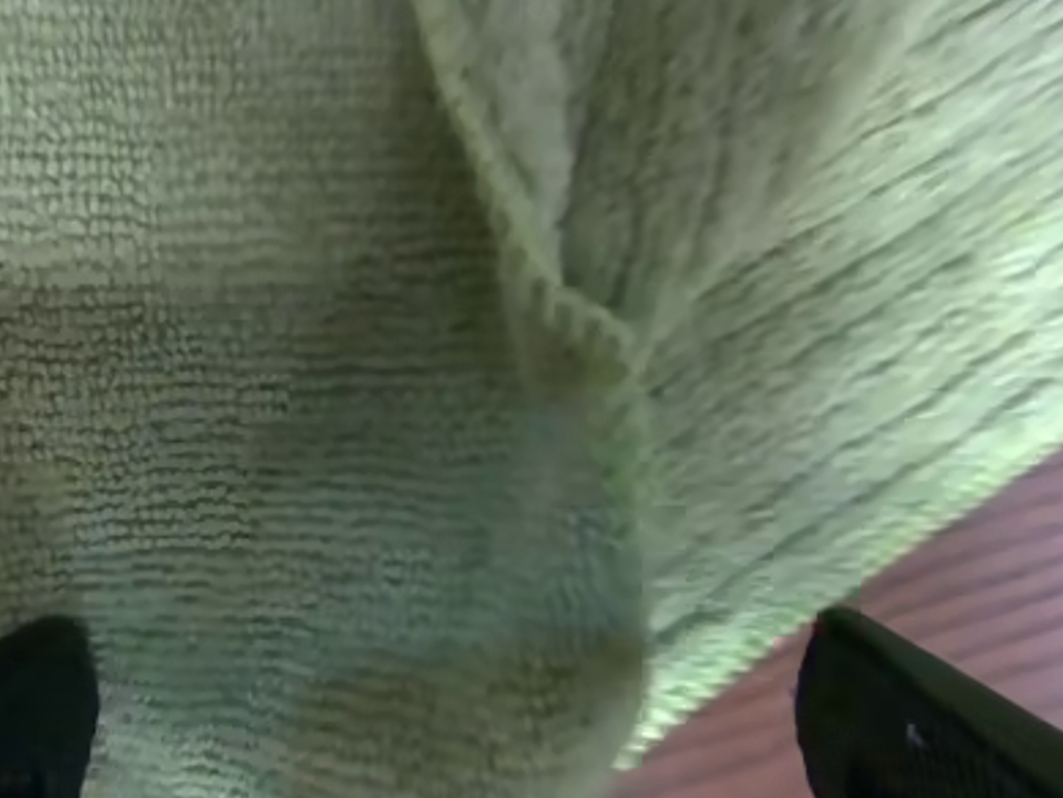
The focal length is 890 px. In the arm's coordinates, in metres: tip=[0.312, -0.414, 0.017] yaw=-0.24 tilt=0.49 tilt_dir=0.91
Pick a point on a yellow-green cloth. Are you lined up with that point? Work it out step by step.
Yellow-green cloth: at (444, 247)
Spot straight below the gripper: (407, 630)
Error right in the picture ≈ 0.004 m
Error up in the picture ≈ 0.044 m
Picture right, in the arm's axes = (cos(yaw), sin(yaw)) = (cos(-0.24), sin(-0.24)) = (0.971, -0.238)
Picture up, in the arm's axes = (-sin(yaw), cos(yaw)) = (0.238, 0.971)
Move = error right × picture right + error up × picture up = 0.004 × (0.971, -0.238) + 0.044 × (0.238, 0.971) = (0.014, 0.042) m
New position = tip + move = (0.312, -0.414) + (0.014, 0.042) = (0.326, -0.372) m
Distance to move = √(0.014² + 0.042²) = 0.044 m
Lined up (within 0.02 m)? 0.044 ≥ 0.02, so no
